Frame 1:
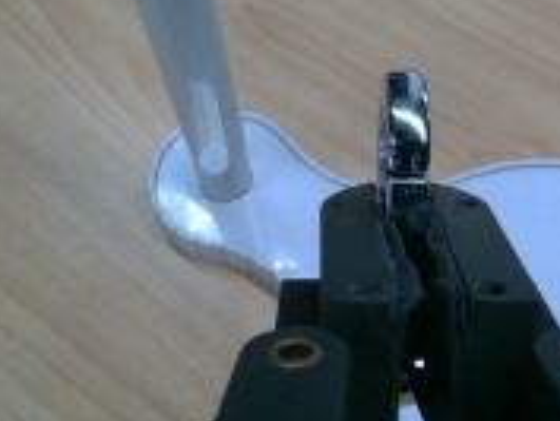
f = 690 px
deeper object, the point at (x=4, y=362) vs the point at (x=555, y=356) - The point at (x=4, y=362).
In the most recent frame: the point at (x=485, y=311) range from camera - 7.6 cm.
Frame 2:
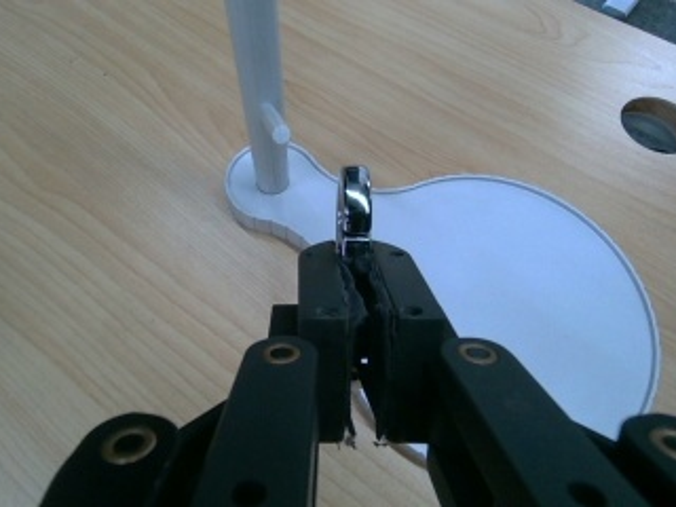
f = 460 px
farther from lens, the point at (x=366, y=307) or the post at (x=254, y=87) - The post at (x=254, y=87).
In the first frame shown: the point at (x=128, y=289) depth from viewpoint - 26.4 cm.
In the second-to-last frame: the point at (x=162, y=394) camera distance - 24.7 cm.
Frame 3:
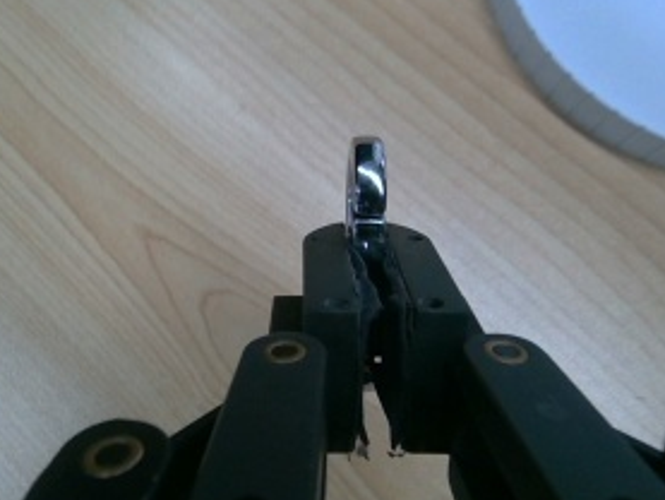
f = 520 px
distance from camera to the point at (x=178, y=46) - 18.9 cm.
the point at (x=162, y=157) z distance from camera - 17.9 cm.
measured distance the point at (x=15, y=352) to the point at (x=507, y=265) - 16.1 cm.
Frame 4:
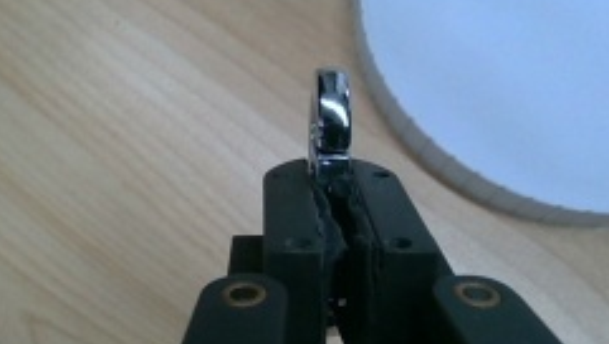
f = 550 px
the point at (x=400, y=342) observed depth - 8.0 cm.
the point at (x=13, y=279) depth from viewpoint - 18.8 cm.
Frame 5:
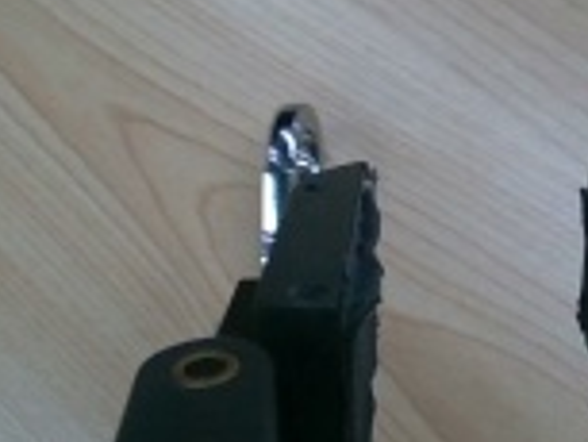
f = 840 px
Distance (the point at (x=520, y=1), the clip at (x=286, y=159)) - 6.9 cm.
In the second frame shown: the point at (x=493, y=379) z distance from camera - 6.7 cm.
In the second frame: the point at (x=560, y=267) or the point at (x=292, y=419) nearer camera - The point at (x=292, y=419).
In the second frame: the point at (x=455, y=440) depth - 7.1 cm.
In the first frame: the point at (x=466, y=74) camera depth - 29.3 cm.
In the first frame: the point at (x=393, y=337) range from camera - 8.0 cm.
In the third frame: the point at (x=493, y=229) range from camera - 18.0 cm.
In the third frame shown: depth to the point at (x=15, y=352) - 16.1 cm.
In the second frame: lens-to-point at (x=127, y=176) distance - 28.9 cm.
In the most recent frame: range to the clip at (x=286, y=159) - 16.5 cm.
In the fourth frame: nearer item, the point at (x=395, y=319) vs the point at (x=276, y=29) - The point at (x=395, y=319).
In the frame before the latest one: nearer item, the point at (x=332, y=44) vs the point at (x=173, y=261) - The point at (x=173, y=261).
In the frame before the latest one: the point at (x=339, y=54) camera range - 22.8 cm.
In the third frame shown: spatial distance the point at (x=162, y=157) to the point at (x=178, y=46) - 4.4 cm.
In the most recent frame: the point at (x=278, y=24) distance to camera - 19.8 cm.
